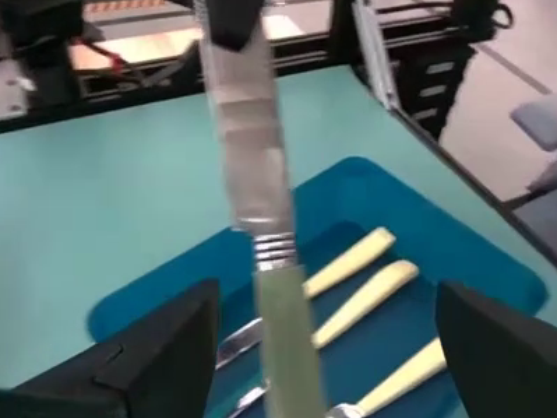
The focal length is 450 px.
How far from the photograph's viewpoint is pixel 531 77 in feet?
6.640

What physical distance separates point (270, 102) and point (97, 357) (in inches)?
2.86

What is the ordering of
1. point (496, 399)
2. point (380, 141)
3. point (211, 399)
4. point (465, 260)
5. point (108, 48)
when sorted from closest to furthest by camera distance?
point (496, 399)
point (211, 399)
point (465, 260)
point (380, 141)
point (108, 48)

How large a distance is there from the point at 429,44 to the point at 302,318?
64.8 centimetres

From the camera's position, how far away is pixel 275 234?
0.356 ft

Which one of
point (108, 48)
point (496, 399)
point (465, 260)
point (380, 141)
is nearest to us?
point (496, 399)

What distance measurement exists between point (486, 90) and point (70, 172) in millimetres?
1930

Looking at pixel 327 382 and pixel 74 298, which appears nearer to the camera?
pixel 327 382

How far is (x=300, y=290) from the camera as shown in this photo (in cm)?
10.7

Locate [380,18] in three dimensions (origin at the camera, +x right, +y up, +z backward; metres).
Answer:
(0.156, 0.289, -0.689)

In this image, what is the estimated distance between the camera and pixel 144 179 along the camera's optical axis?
1.460 ft

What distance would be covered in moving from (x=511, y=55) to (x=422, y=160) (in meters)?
2.036

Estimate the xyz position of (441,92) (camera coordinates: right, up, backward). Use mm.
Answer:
(267, 189, -734)

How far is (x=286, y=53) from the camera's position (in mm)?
623

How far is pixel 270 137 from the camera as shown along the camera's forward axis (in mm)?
112

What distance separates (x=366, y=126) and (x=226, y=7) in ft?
1.418

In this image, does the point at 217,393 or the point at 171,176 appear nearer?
the point at 217,393

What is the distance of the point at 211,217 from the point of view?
16.42 inches

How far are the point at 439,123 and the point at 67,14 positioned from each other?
0.591 meters

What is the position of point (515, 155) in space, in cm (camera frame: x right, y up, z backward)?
(87.4, 19.5, -164.0)

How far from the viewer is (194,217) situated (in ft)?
1.364

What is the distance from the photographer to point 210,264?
32.2 cm
